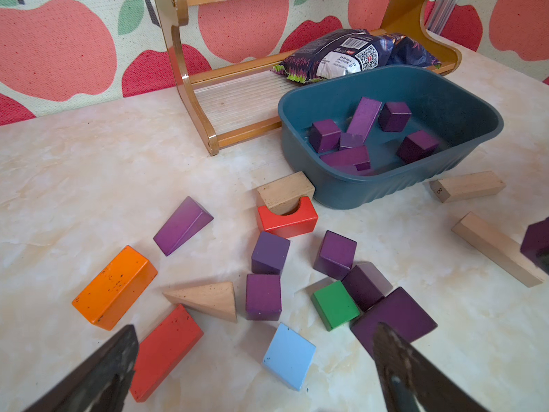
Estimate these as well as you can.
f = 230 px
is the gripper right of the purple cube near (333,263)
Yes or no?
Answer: No.
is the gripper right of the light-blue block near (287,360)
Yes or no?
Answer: No.
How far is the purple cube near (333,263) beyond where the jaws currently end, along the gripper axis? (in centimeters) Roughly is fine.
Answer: 10 cm.
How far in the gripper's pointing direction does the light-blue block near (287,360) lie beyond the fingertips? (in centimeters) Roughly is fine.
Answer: 4 cm.
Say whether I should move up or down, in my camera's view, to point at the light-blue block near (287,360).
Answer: Down.
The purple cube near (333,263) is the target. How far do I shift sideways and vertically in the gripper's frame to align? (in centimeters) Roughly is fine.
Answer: Right 7 cm, down 5 cm.
